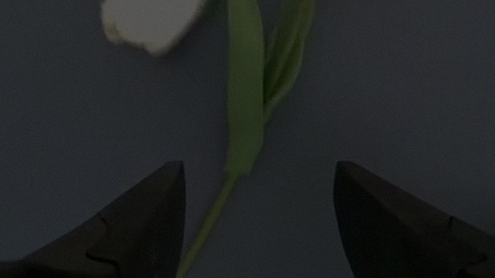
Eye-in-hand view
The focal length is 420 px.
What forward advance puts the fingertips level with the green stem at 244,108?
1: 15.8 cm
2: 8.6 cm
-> 2
